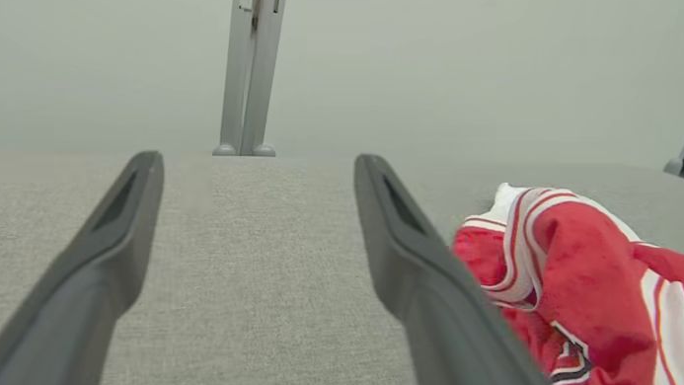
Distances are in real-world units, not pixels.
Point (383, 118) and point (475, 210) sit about 436 mm from each other.
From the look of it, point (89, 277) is 69 mm from the camera.
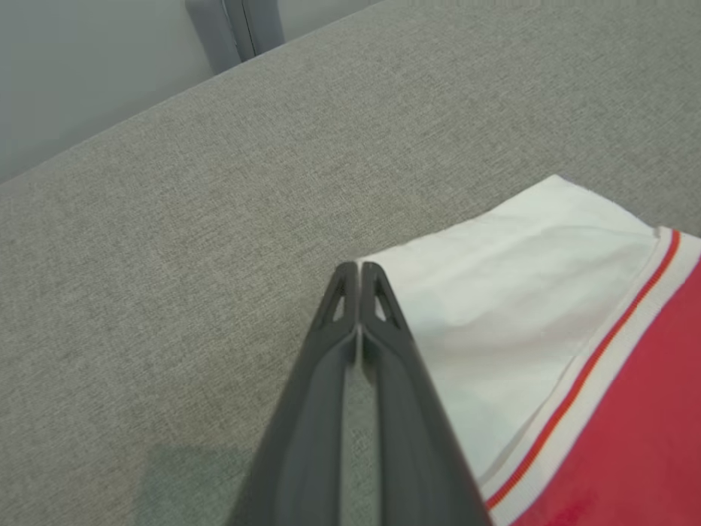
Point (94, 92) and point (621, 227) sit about 539 mm from each other.
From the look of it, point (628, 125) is 193 mm from the camera.
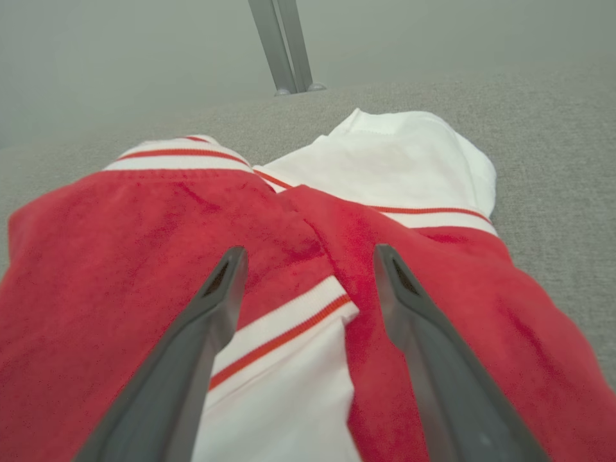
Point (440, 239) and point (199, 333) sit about 100 mm from each other.
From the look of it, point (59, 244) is 100 mm from the camera.
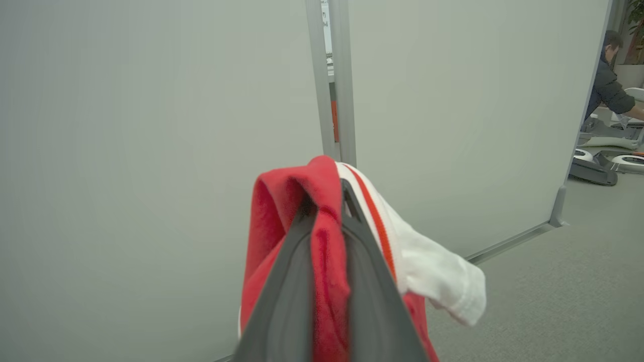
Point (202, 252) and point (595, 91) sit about 1337 mm from each other.
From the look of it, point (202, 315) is 603 mm from the camera.
